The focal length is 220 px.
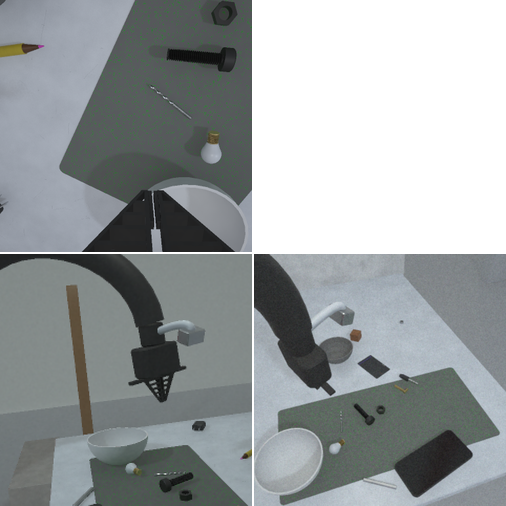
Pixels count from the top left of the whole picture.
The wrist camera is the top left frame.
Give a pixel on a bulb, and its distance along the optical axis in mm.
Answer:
(211,148), 238 mm

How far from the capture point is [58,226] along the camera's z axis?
325 millimetres

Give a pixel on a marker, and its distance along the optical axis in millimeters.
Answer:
(3, 51), 240 millimeters

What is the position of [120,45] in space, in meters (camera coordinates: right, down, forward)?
(-0.006, -0.083, 0.232)

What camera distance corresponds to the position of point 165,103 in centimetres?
24.6

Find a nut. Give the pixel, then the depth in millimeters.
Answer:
(230,9), 203 millimeters

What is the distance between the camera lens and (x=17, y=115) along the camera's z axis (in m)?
0.275

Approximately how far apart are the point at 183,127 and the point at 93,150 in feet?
0.364

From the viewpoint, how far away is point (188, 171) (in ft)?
0.888

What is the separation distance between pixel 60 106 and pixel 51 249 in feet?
0.738

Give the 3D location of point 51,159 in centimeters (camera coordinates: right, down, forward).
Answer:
(-9.4, 4.3, 29.0)

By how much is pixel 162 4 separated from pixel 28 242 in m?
0.365

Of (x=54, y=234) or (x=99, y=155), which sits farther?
(x=54, y=234)

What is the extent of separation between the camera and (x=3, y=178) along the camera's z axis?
1.012 feet

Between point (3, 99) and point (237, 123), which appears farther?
point (3, 99)

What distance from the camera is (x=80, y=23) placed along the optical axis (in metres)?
0.231

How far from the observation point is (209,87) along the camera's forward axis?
23.5 centimetres

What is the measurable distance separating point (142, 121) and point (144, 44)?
84mm

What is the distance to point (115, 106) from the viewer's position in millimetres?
255

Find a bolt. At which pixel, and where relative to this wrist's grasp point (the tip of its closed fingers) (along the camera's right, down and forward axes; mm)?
(218, 59), offset (74, -104, 81)

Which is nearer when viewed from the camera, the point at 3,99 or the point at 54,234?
the point at 3,99

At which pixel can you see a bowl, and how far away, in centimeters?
[205, 210], 28.0 centimeters
